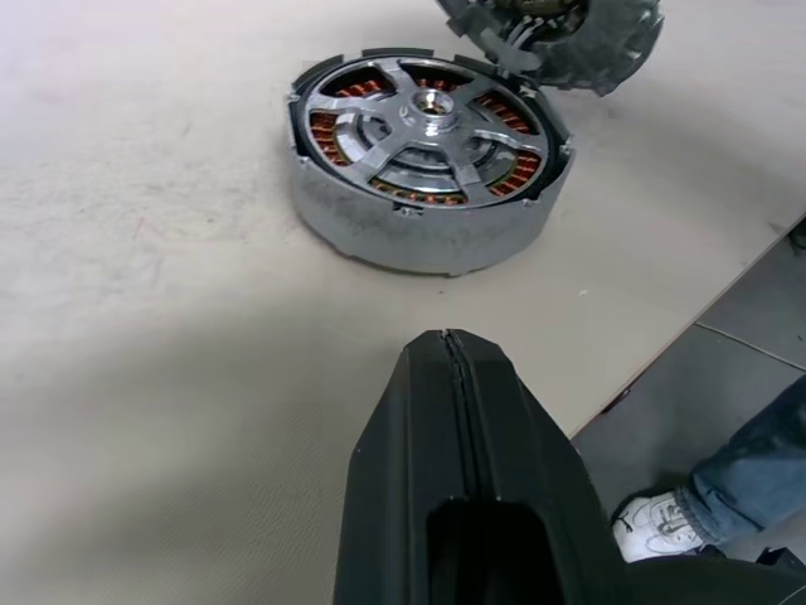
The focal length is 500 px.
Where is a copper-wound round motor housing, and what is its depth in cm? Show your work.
Position in the image: (432, 163)
Endpoints: (294, 161), (572, 161)
Span in the image = 572 - 294 = 278 px
Real span ~ 8.9 cm
Distance from the camera = focal length * real span / span in the image = 500 * 8.9 / 278 = 16.0 cm
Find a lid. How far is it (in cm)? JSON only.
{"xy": [592, 44], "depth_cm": 16.1}
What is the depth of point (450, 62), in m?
0.182
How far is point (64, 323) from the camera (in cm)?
13.7
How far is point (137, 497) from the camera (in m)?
0.110
